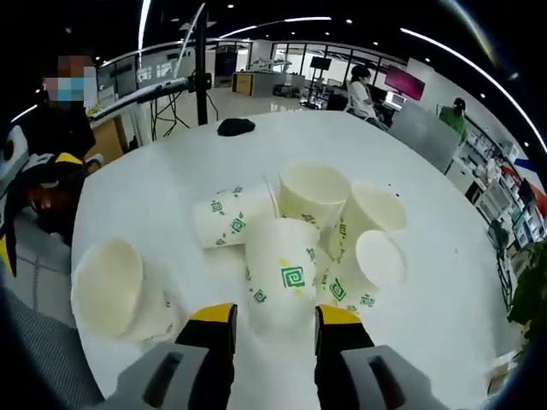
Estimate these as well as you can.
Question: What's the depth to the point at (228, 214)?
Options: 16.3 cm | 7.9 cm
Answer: 16.3 cm

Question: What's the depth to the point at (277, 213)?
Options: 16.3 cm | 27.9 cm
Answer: 16.3 cm

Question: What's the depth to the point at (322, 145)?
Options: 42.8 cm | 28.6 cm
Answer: 42.8 cm

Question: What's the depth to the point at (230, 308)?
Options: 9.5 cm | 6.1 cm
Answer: 9.5 cm

